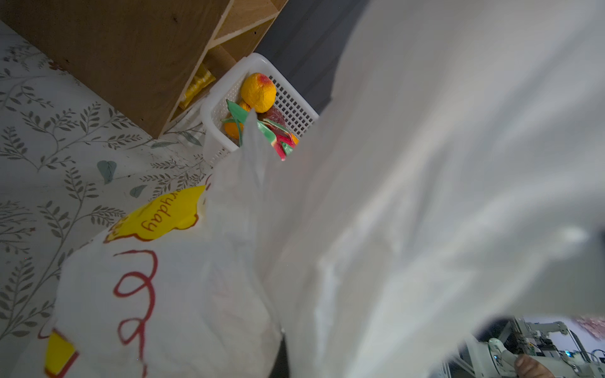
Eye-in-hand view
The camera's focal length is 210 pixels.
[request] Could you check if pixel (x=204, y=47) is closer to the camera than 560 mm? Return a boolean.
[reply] true
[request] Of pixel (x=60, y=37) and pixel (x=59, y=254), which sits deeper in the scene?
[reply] Pixel (x=60, y=37) is the farther one.
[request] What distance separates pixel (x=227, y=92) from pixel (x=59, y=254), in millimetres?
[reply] My estimate is 269 mm.
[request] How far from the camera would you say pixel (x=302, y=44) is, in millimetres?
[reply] Its depth is about 533 mm.
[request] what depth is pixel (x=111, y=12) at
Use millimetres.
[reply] Somewhere near 226 mm.
